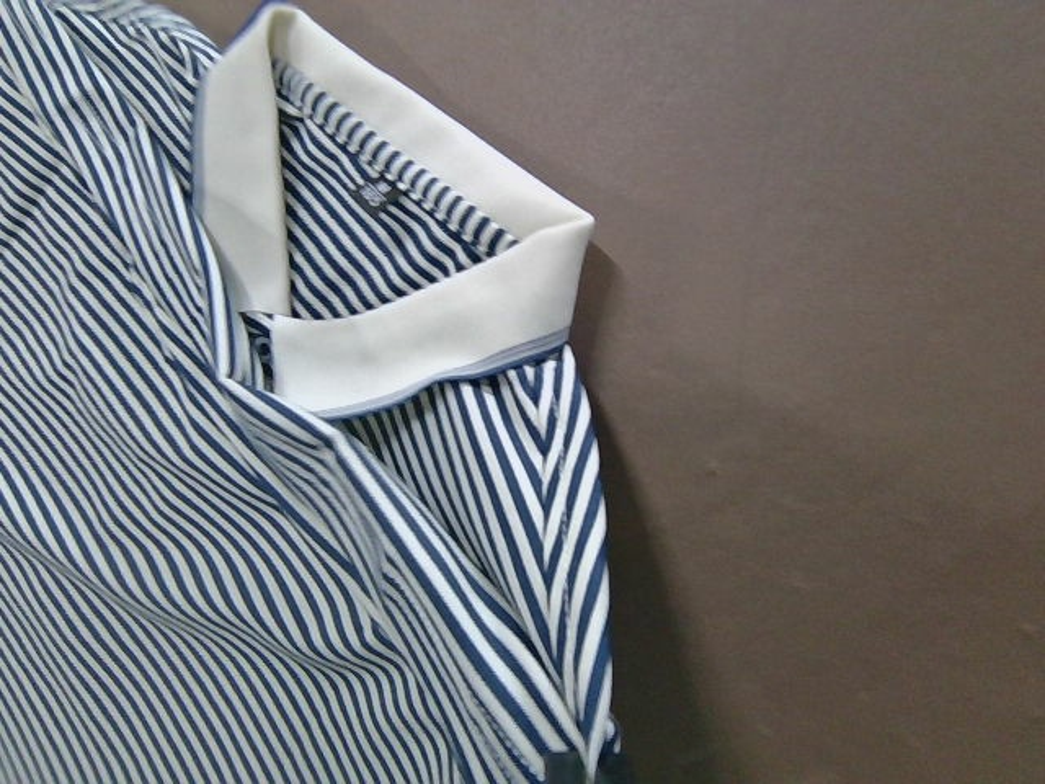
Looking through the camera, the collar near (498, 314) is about 21.4 centimetres away.
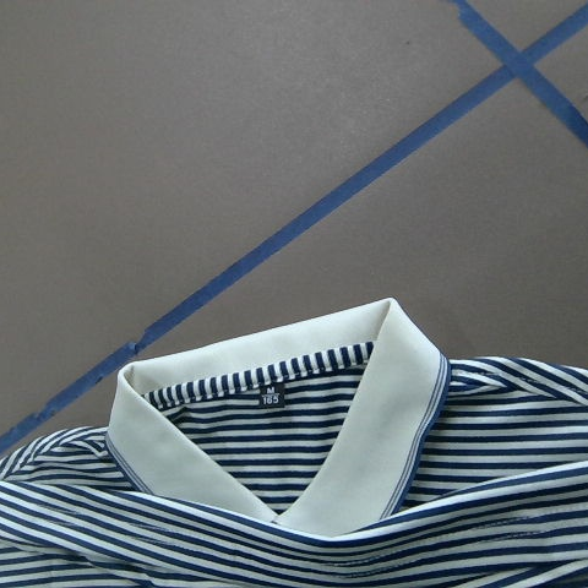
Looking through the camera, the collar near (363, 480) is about 25.6 centimetres away.
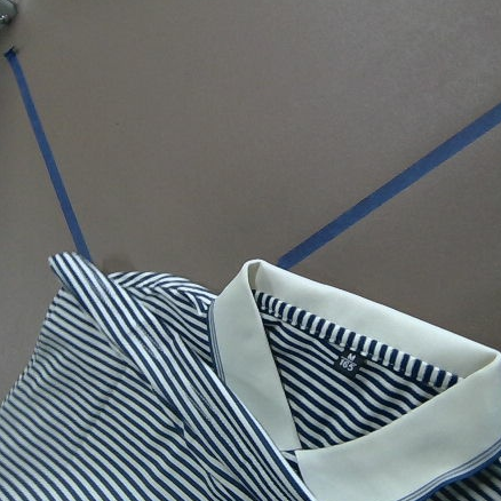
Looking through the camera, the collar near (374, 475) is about 26.7 centimetres away.
